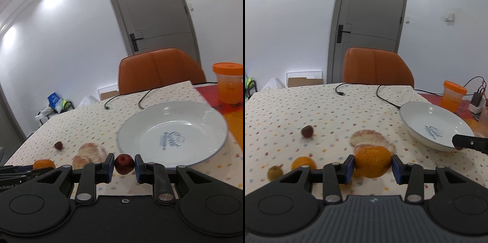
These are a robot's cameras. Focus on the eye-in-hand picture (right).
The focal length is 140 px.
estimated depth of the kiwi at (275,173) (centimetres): 15
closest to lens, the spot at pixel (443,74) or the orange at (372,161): orange at (372,161)
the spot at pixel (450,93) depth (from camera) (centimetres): 44
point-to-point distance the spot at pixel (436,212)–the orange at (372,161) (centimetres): 9
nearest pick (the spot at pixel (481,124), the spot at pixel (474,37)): spot at pixel (481,124)
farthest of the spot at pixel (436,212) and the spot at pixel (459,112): spot at pixel (459,112)
